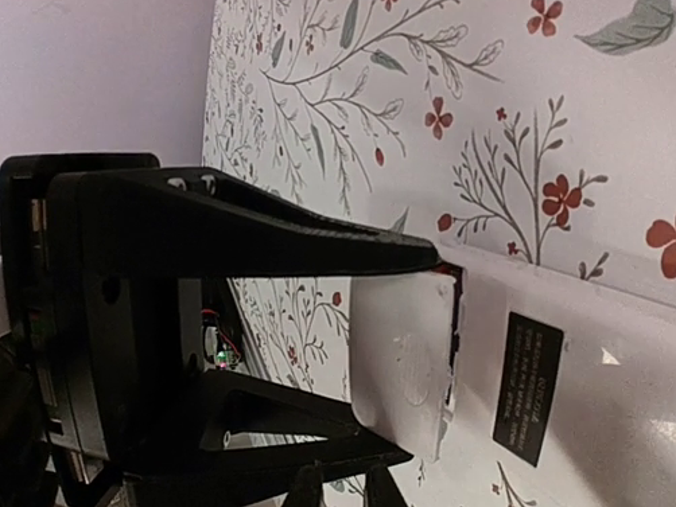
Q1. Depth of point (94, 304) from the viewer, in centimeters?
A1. 9.2 cm.

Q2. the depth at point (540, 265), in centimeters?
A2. 11.7 cm.

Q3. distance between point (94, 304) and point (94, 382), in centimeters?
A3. 1.8 cm.

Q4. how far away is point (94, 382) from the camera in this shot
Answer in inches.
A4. 3.7 in.

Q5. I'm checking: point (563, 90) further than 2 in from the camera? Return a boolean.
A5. True

